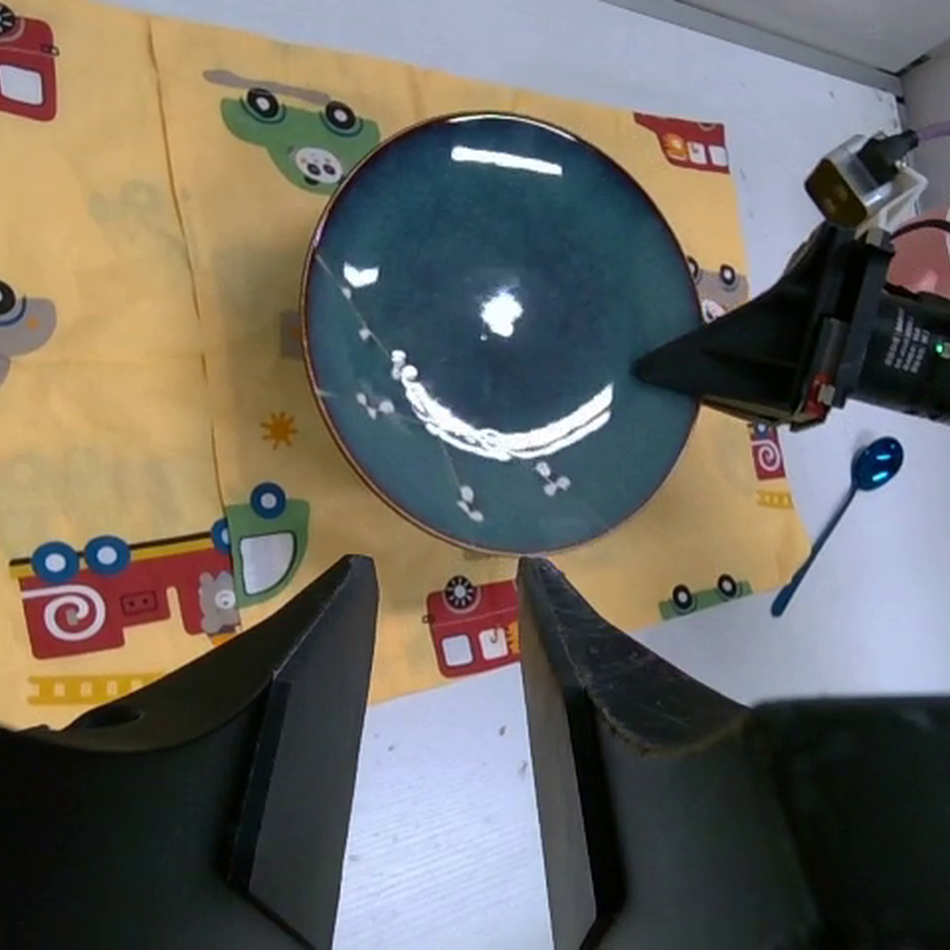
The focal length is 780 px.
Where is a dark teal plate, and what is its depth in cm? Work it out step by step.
Pixel: (495, 272)
Opposite edges: (501, 115), (501, 551)
Size in pixels = 551 - 115 = 436 px
Real size: about 21.0 cm
Distance = focal length * real size / size in pixels = 780 * 21.0 / 436 = 37.6 cm
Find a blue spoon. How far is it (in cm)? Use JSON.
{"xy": [877, 464], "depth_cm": 64.8}
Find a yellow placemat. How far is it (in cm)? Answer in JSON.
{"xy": [86, 218], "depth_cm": 36.1}
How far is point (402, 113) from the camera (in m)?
0.461
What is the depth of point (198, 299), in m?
0.383
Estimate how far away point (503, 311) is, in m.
0.385
